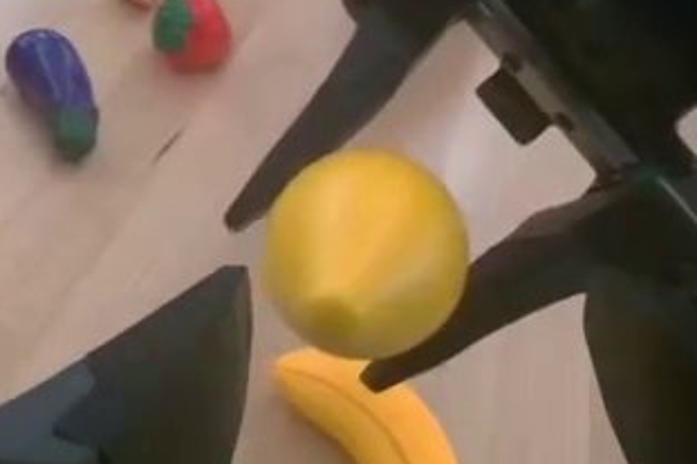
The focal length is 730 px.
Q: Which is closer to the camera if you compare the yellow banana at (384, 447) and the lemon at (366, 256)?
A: the lemon
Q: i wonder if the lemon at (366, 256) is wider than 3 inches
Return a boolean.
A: false
